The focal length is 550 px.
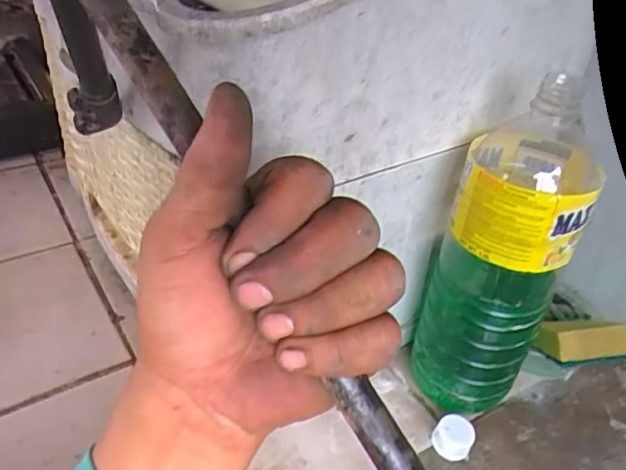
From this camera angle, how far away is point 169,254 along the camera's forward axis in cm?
19.7

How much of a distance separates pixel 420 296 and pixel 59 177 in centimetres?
49.7

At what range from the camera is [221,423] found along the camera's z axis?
0.724 feet

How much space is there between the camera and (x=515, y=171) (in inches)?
16.78

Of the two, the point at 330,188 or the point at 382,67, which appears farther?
the point at 382,67

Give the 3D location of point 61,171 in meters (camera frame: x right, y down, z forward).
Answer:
(-0.326, -0.082, 0.719)

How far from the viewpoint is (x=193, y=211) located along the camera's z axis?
19.7 cm

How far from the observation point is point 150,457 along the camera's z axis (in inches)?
8.71

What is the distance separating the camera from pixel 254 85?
0.951 feet

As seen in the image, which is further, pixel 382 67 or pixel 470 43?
pixel 470 43

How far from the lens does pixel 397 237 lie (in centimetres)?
43.4

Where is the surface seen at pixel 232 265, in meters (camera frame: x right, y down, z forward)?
(-0.029, 0.011, 0.201)

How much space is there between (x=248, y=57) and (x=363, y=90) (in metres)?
0.08

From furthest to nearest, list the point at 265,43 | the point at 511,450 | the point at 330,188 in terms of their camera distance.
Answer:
1. the point at 511,450
2. the point at 265,43
3. the point at 330,188

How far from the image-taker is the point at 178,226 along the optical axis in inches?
7.82

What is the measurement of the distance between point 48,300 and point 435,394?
37.8 centimetres

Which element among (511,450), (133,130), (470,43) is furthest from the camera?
(511,450)

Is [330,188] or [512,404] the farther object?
[512,404]

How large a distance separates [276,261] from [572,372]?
0.43 metres

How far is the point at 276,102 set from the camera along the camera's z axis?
11.73 inches

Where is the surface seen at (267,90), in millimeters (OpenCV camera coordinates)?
(-24, -76, 293)

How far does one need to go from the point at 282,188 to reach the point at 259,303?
0.138ft

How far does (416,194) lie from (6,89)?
577 mm
